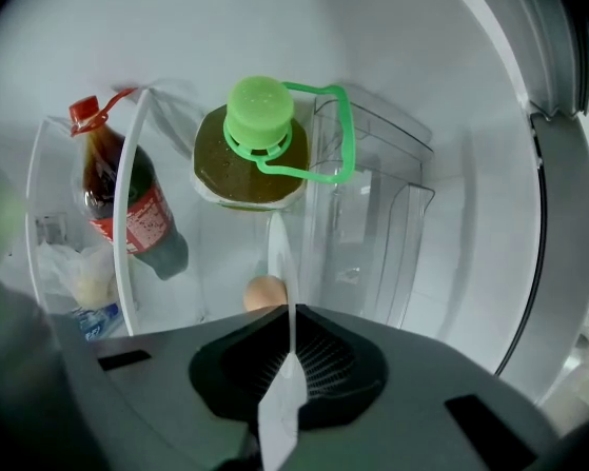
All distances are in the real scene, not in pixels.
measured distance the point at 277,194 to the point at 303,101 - 10.4 cm
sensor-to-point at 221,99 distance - 12.4 cm
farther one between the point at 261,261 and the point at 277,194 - the point at 261,261
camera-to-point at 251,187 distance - 10.7 cm
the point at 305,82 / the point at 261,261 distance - 35.9 cm
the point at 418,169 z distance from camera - 14.8 cm
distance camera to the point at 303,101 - 12.8 cm
